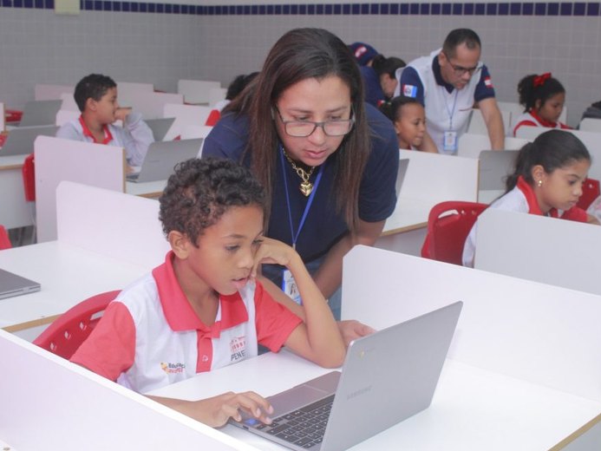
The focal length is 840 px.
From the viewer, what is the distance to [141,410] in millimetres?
1102

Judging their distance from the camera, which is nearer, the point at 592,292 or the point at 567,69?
the point at 592,292

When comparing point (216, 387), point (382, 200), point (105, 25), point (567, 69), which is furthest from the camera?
point (105, 25)

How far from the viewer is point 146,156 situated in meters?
4.13

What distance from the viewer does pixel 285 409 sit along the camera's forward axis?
5.12 ft

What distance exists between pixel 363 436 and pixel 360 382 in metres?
0.15

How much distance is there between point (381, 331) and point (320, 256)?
0.94 metres

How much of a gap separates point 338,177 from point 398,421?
2.26 feet

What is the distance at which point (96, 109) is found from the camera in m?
4.66

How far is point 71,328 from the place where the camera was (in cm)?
178

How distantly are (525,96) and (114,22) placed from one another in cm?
424

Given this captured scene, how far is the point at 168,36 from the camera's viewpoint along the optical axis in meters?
8.67

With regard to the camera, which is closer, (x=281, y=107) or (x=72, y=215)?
(x=281, y=107)

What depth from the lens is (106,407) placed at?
3.79ft

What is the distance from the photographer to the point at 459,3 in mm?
7076

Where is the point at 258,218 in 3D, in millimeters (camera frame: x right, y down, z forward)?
(-87, -15, 1712)

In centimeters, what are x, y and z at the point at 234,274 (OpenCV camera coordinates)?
(-13, 10, 167)

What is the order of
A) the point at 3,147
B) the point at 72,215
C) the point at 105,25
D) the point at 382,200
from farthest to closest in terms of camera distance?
1. the point at 105,25
2. the point at 3,147
3. the point at 72,215
4. the point at 382,200

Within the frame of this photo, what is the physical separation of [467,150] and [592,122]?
1.37 metres

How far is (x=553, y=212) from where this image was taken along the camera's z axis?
10.2 feet

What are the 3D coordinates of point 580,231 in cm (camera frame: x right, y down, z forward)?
(76, 2, 227)

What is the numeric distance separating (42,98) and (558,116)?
4383mm
